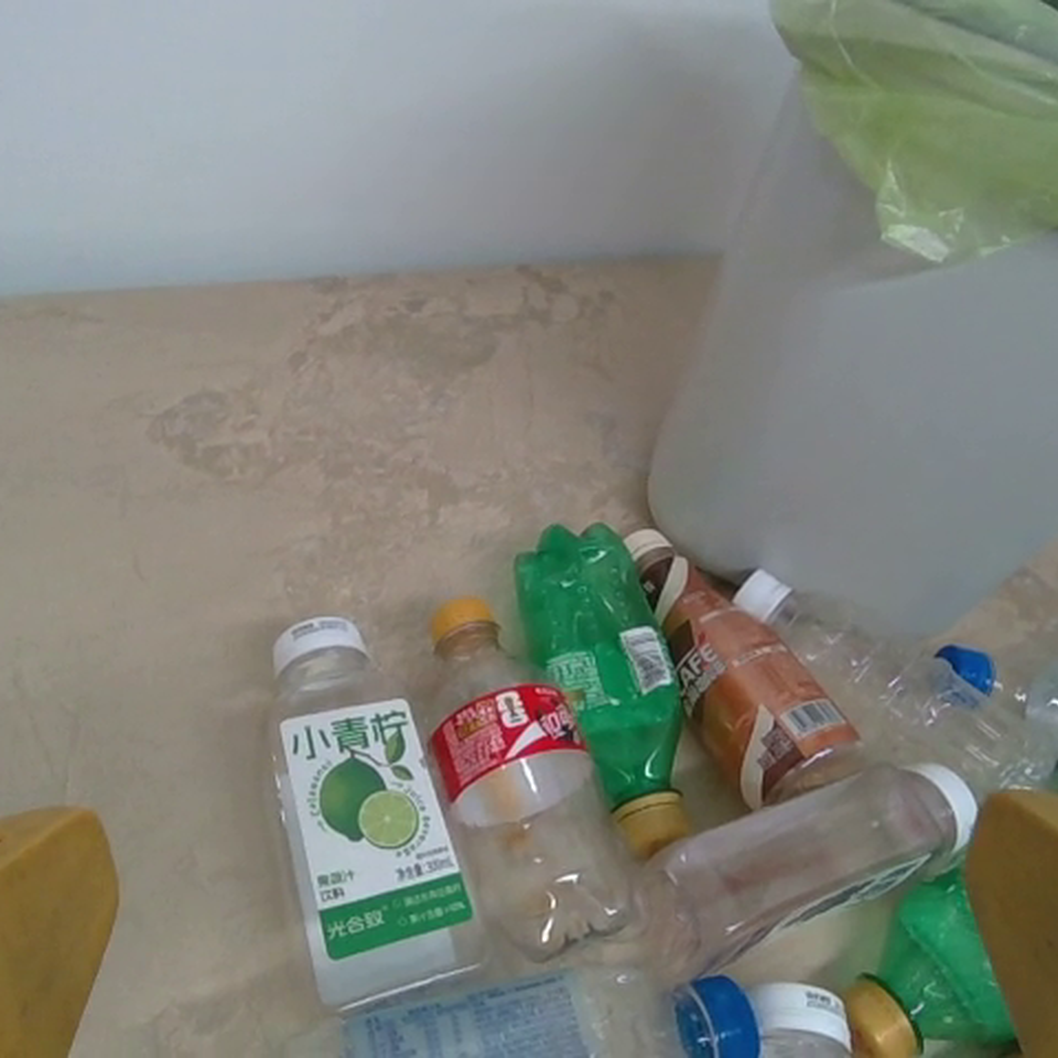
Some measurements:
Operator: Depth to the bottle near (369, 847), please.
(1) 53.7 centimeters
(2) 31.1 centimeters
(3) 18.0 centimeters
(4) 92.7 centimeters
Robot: 2
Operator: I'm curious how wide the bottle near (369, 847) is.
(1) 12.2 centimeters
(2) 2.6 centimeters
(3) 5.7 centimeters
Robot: 3
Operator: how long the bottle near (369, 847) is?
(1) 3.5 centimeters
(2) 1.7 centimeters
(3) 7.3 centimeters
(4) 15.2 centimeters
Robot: 4
